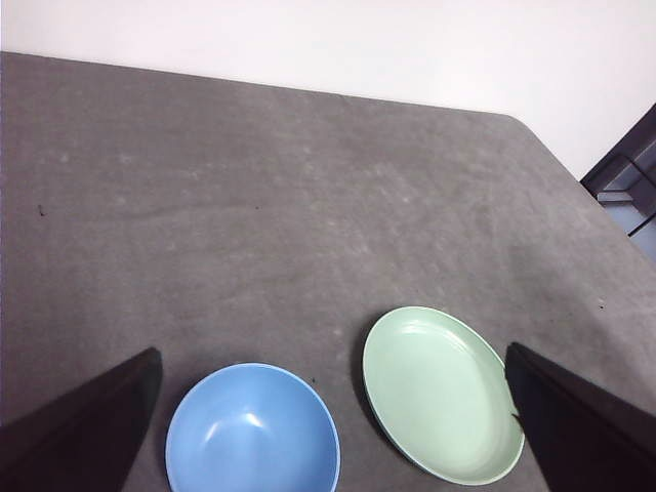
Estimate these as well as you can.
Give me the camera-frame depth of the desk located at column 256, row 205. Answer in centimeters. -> Its depth is about 61.2 centimeters.
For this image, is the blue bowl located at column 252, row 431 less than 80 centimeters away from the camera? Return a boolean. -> true
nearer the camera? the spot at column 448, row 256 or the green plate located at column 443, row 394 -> The green plate located at column 443, row 394 is nearer the lens.
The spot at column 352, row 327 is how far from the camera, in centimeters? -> The camera is 54.0 centimeters from the spot at column 352, row 327.
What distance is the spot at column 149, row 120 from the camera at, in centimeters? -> The depth is 63.6 centimeters.
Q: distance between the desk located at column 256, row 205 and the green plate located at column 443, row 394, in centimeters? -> Somewhere around 32.6 centimeters.
